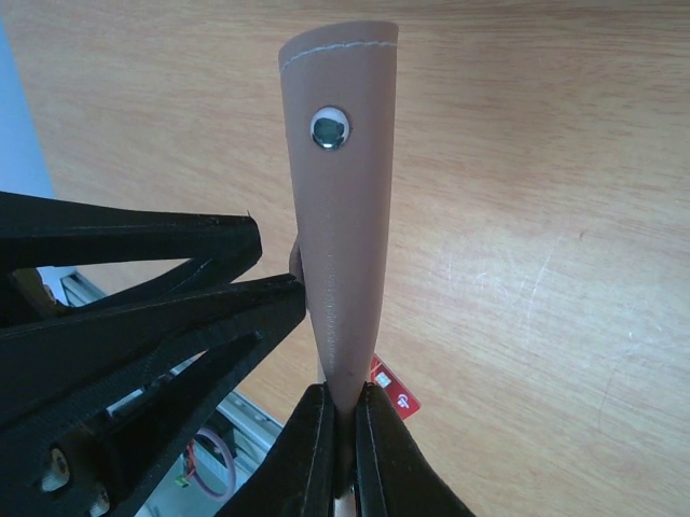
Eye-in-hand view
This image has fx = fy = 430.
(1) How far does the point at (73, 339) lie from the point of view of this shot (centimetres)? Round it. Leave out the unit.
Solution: 7
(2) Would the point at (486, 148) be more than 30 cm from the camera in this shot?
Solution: No
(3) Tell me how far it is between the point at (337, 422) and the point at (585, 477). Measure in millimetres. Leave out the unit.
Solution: 185
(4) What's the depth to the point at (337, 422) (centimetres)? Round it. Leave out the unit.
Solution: 8
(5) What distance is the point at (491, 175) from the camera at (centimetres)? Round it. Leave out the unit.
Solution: 18
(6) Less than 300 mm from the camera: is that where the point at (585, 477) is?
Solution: Yes
